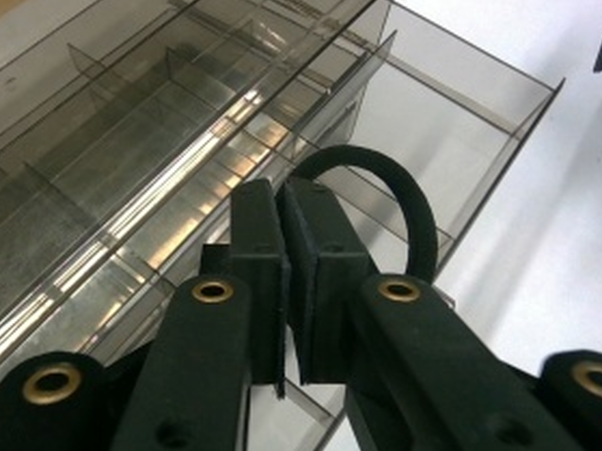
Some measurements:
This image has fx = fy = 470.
Point [242, 145] appears at a camera distance of 18.3 centimetres.
Measured from the camera, the farther of point [579, 152] and point [596, 50] is point [596, 50].
Ranking point [527, 214] and point [376, 354] by depth, the farther comes out as point [527, 214].
From where the picture was taken, point [324, 141] is about 24.7 centimetres away.
The distance of point [581, 24] from point [579, 152] is about 11.9 centimetres.
In the real scene, point [376, 354] and point [324, 141] are separated by 18.6 centimetres, point to point.
From where the picture was taken, point [581, 24] is about 36.1 centimetres away.
